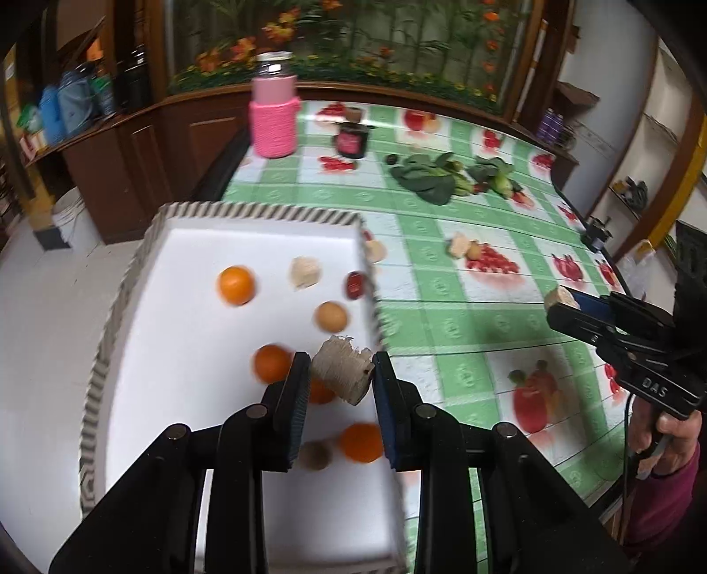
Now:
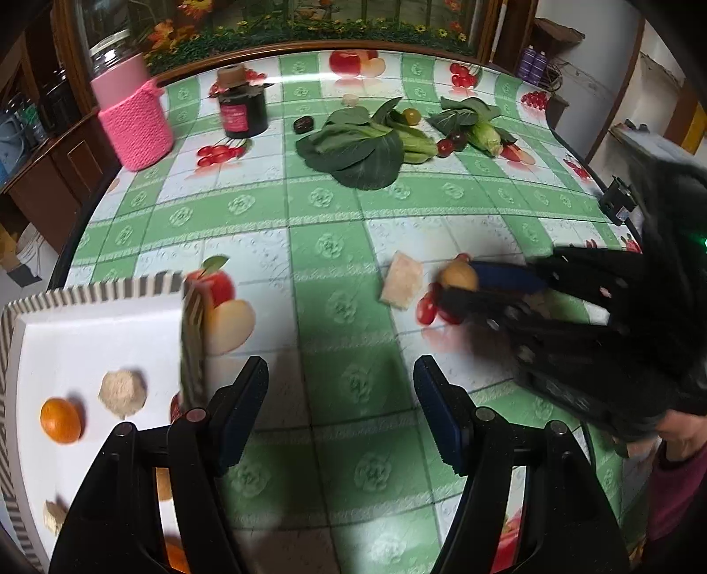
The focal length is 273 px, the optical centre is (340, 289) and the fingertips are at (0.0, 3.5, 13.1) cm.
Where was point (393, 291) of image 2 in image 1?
[456, 247]
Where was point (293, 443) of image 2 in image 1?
[412, 308]
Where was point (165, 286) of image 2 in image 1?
[344, 219]
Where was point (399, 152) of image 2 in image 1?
[452, 187]
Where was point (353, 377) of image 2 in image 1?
[438, 283]
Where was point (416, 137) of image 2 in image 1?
[462, 179]
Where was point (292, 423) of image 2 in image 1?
[411, 298]
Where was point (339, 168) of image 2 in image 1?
[419, 190]
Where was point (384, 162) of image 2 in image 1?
[444, 191]
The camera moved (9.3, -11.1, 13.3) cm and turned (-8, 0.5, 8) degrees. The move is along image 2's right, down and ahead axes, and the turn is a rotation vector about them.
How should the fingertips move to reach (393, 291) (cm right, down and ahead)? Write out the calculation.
Same point in image 1: (456, 247)
Lens distortion: too large to triangulate
Depth ≈ 15.6 cm
Right of the camera = (x − centre x) × depth ÷ focal length = (393 − 340) × 15.6 ÷ 273 = 3.0 cm
Down from the camera = (y − centre y) × depth ÷ focal length = (291 − 289) × 15.6 ÷ 273 = 0.1 cm
From the fingertips = (right, down, depth) − fingertips = (3.0, 0.1, 15.6) − (0.0, 3.5, 13.1) = (3.0, -3.4, 2.5) cm
Would the fingertips close on that exact spot? no
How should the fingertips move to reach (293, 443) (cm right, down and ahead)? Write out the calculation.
Same point in image 1: (412, 308)
Lens distortion: too large to triangulate
Depth ≈ 12.8 cm
Right of the camera ≈ -2.5 cm
Down from the camera ≈ 8.3 cm
From the fingertips = (right, down, depth) − fingertips = (-2.5, 8.3, 12.8) − (0.0, 3.5, 13.1) = (-2.5, 4.8, -0.3) cm
Would the fingertips close on that exact spot? no
